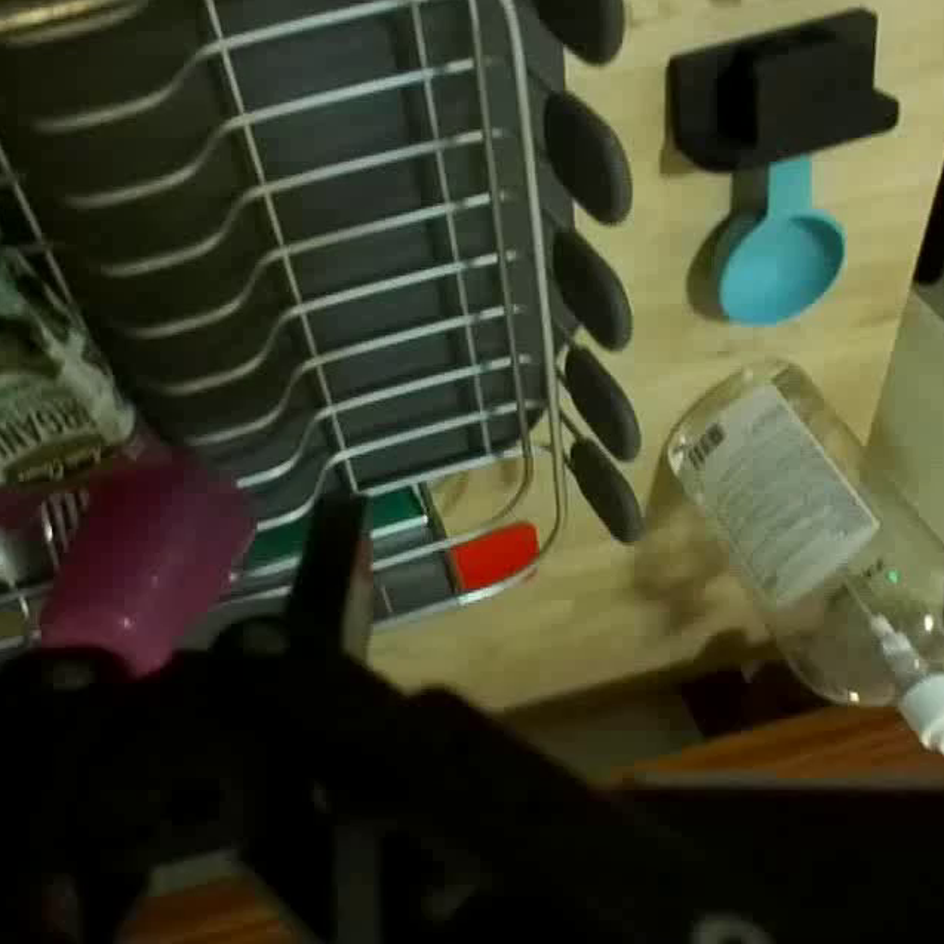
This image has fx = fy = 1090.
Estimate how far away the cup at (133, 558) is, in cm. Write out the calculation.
True span ≈ 6.7 cm
Endpoints: (74, 533), (221, 595)
Apparent span = sqrt((221 - 74)^2 + (595 - 533)^2) = 160 px
Depth = focal length * true span / apparent span = 1090 * 6.7 / 160 = 45.6 cm
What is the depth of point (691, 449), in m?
0.65
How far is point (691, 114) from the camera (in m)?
0.51
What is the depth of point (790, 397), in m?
0.62
